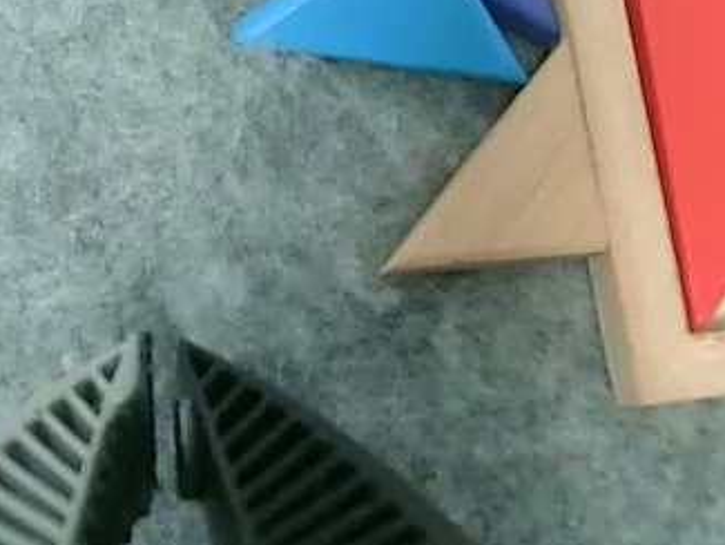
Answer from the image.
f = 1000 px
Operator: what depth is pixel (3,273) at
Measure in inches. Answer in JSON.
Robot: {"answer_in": 5.6}
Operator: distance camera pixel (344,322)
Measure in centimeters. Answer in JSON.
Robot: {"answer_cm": 15.0}
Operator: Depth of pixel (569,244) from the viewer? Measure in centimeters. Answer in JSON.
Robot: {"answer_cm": 15.5}
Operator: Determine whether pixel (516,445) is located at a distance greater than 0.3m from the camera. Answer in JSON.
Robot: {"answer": false}
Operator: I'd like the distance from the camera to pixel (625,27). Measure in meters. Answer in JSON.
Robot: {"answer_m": 0.164}
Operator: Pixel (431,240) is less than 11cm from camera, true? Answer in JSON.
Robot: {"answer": false}
